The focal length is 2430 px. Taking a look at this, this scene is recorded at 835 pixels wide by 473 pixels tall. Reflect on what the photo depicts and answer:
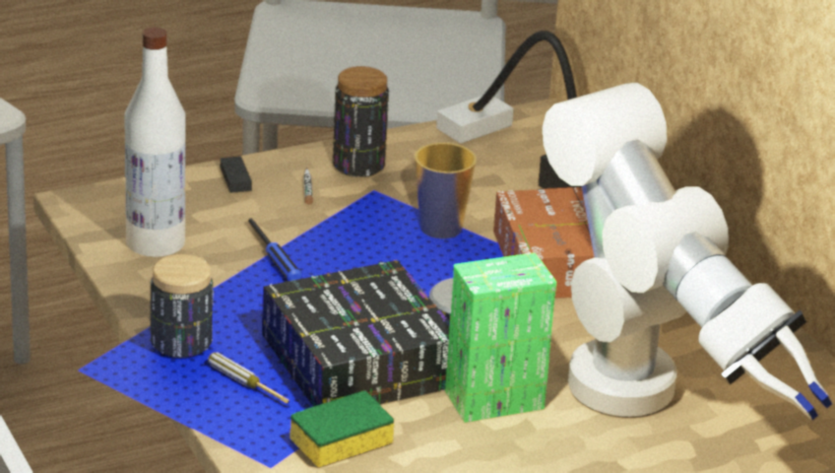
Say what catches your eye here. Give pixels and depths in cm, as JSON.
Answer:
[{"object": "pen", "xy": [308, 187], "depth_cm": 327.5}, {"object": "screwdriver", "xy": [240, 374], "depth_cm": 288.1}]

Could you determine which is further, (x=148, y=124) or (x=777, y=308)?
(x=148, y=124)

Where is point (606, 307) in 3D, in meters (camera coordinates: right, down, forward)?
(0.218, 0.083, 2.813)

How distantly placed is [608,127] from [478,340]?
285mm

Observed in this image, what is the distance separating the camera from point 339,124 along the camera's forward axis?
3.29m

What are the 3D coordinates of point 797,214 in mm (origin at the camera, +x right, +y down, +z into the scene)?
(471, -28, 3021)

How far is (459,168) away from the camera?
3207 mm

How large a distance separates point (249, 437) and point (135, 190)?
0.44 meters

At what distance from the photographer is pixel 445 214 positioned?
317.4 cm

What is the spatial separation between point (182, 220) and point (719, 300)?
782mm

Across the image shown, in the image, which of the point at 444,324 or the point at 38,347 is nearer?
the point at 444,324

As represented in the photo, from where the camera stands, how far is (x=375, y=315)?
9.511ft

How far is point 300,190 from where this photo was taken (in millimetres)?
3289

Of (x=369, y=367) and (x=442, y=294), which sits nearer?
(x=369, y=367)

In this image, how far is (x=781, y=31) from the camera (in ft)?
9.76

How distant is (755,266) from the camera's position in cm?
313.3

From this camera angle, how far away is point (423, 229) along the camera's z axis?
320.4cm

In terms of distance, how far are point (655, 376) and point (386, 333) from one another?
12.73 inches
